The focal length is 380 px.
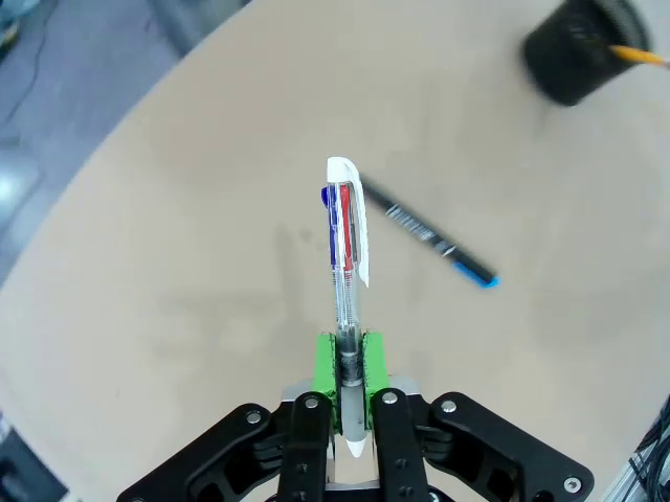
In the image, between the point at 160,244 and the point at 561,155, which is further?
the point at 561,155

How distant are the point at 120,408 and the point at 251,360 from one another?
118mm

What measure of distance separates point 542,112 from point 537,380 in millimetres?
228

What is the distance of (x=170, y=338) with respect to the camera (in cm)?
25.2

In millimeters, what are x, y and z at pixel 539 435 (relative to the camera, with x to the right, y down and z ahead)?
(180, 157, 273)

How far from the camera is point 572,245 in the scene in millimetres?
278

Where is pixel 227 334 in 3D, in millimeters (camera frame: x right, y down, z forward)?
(-75, 55, 256)

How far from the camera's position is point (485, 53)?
27.4cm

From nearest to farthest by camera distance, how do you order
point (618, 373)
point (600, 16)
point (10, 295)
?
point (600, 16), point (10, 295), point (618, 373)

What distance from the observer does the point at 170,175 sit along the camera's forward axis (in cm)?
25.4

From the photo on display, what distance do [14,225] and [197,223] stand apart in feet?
4.50

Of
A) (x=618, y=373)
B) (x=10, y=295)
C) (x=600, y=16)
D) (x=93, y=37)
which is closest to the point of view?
(x=600, y=16)

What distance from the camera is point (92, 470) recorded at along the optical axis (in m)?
0.24

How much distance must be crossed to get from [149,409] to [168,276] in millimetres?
105

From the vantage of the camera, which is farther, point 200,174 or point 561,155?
point 561,155

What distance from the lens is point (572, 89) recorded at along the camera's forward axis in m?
0.26

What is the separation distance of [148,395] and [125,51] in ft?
4.46

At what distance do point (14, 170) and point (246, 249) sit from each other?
57.55 inches

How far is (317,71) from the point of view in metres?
0.26

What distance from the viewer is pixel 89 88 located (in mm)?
1089

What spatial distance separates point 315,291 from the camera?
0.26 m

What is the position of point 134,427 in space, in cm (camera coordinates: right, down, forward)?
(-15.6, 13.4, 24.7)
